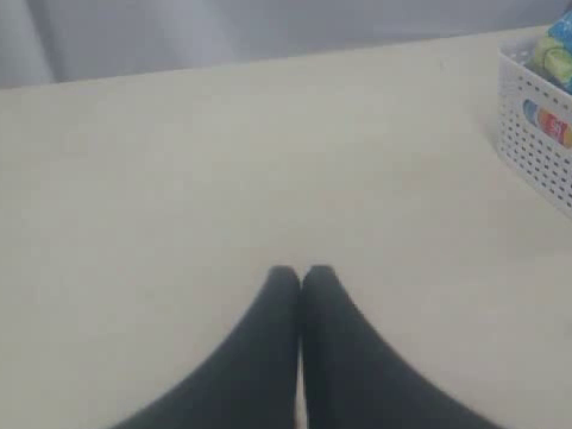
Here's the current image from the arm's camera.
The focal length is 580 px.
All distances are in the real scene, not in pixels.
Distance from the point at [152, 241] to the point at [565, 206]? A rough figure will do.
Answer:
0.29 m
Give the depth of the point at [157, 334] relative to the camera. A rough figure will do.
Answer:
0.36 m
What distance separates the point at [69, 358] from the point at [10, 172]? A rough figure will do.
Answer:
0.23 m
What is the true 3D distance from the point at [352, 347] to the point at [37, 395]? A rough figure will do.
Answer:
0.30 m
